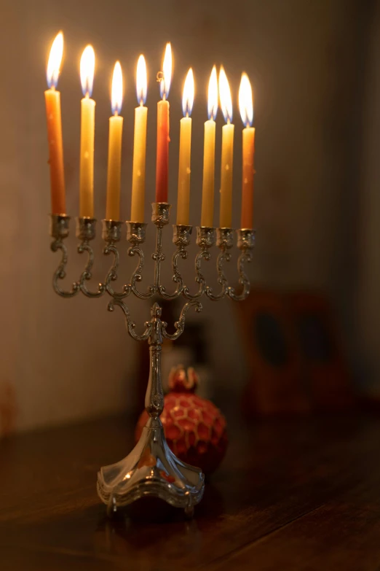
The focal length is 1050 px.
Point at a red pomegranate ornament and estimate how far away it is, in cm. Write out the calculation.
Pixel: (191, 422)
Edges: (170, 371), (211, 472)
Size in pixels = √((211 − 170)² + (472 − 371)²) = 109 px
Real size ≈ 7.5 cm
Depth = focal length × real size ÷ size in pixels = 1050 × 7.5 ÷ 109 = 72.2 cm
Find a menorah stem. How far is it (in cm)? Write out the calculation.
Pixel: (155, 367)
Edges: (153, 416), (155, 304)
Size in pixels = √((155 − 153)² + (416 − 304)²) = 112 px
Real size ≈ 7.1 cm
Depth = focal length × real size ÷ size in pixels = 1050 × 7.1 ÷ 112 = 66.6 cm
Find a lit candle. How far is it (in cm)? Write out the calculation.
Pixel: (55, 127)
Edges: (57, 35), (57, 213)
Size in pixels = 213 − 35 = 178 px
Real size ≈ 10.3 cm
Depth = focal length × real size ÷ size in pixels = 1050 × 10.3 ÷ 178 = 60.8 cm
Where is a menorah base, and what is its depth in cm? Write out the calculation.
Pixel: (151, 475)
Edges: (97, 475), (203, 475)
Size in pixels = 203 − 97 = 106 px
Real size ≈ 6.6 cm
Depth = focal length × real size ÷ size in pixels = 1050 × 6.6 ÷ 106 = 65.4 cm
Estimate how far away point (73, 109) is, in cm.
93.6
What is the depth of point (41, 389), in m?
0.922
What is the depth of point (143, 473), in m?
0.651
